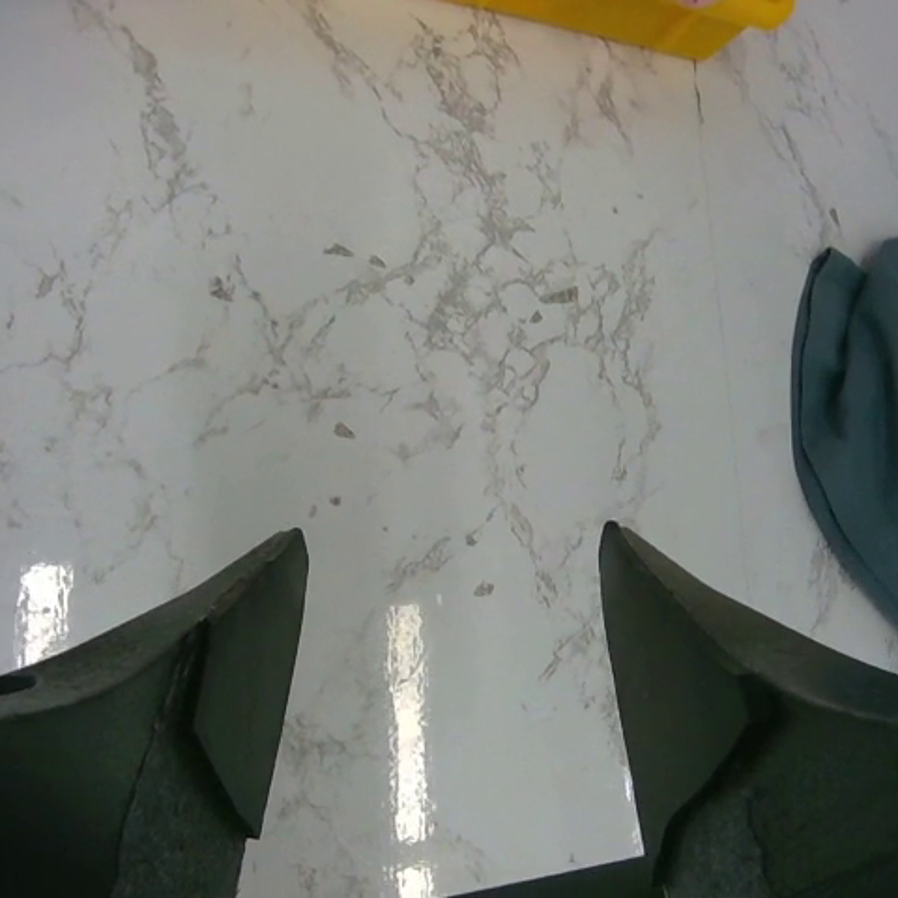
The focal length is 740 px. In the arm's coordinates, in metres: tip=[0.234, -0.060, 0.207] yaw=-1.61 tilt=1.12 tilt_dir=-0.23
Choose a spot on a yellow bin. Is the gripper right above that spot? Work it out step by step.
Yellow bin: pixel (691, 28)
Spot straight below the gripper: (294, 579)
Error right in the picture ~ 0.219 m
Error up in the picture ~ 0.330 m
Picture right, in the arm's axes = (cos(yaw), sin(yaw)) = (cos(-1.61), sin(-1.61)) = (-0.039, -0.999)
Picture up, in the arm's axes = (-sin(yaw), cos(yaw)) = (0.999, -0.039)
Move = error right * picture right + error up * picture up = 0.219 * (-0.039, -0.999) + 0.330 * (0.999, -0.039) = (0.321, -0.232) m
Target = tip + move = (0.234, -0.060) + (0.321, -0.232) = (0.555, -0.292) m
Distance to move = sqrt(0.321**2 + (-0.232)**2) = 0.396 m
Lined up (within 0.02 m)? 0.396 >= 0.02, so no
